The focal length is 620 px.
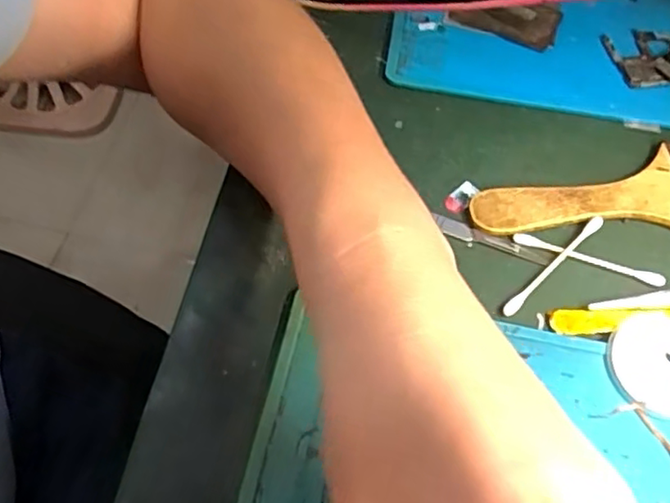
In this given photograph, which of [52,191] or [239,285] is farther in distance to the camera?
[52,191]

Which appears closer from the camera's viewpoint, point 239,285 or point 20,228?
point 239,285

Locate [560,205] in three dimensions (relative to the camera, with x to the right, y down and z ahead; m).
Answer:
(0.111, -0.023, 0.302)

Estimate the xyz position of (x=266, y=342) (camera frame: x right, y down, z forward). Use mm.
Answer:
(-29, 39, 266)

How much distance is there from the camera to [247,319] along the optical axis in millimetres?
271

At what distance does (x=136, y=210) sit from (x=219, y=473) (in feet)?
3.347

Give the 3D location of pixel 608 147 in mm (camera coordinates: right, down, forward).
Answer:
(145, -56, 326)

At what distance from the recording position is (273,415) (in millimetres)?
246

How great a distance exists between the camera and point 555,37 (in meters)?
0.367

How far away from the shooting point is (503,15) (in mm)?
366

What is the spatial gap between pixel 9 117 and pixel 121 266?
0.420m

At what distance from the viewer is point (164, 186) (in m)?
1.226

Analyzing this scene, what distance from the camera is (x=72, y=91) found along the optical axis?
128.0cm

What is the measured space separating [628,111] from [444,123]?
105 mm

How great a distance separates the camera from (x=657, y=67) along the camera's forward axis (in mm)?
349

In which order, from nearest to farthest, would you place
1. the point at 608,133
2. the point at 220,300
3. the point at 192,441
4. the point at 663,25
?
the point at 192,441 → the point at 220,300 → the point at 608,133 → the point at 663,25

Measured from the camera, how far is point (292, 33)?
10.07 inches

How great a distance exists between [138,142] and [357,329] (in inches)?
48.27

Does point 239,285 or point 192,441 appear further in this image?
point 239,285

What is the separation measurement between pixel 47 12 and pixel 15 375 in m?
0.302

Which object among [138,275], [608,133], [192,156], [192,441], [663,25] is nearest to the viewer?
[192,441]

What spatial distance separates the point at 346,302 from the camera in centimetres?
17.0

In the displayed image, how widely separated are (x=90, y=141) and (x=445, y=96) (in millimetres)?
1090
